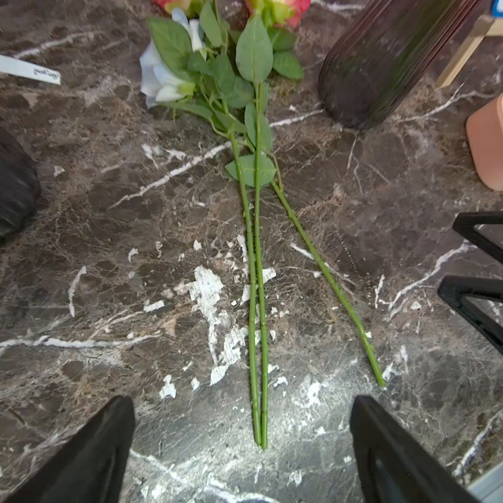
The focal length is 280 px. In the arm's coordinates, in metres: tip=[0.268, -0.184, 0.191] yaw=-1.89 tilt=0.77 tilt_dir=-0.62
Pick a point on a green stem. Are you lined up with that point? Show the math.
Green stem: at (257, 151)
Spot straight below the gripper: (189, 359)
Gap right in the image ≈ 0.062 m
Gap up in the image ≈ 0.201 m
Image right, in the arm's axes = (cos(yaw), sin(yaw)) = (cos(-1.89), sin(-1.89)) = (-0.314, -0.949)
Image up, in the arm's axes = (-sin(yaw), cos(yaw)) = (0.949, -0.314)
Move = gap right × image right + gap up × image up = 0.062 × (-0.314, -0.949) + 0.201 × (0.949, -0.314) = (0.171, -0.122) m
New position = tip + move = (0.268, -0.184) + (0.171, -0.122) = (0.439, -0.306) m
Length of the move = √(0.171² + (-0.122)²) = 0.210 m
Lined up (within 0.02 m)? 0.210 ≥ 0.02, so no
